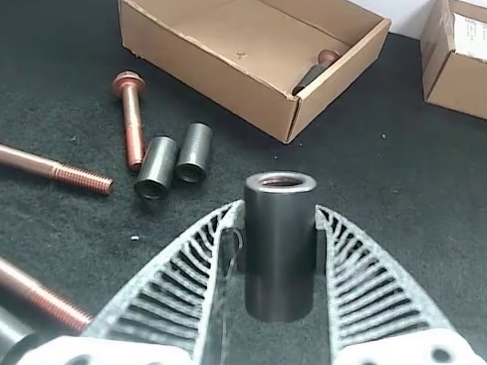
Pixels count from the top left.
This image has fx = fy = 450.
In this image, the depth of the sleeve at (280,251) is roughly 117 millimetres.
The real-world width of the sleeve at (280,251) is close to 20 millimetres.
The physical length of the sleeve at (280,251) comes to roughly 40 millimetres.
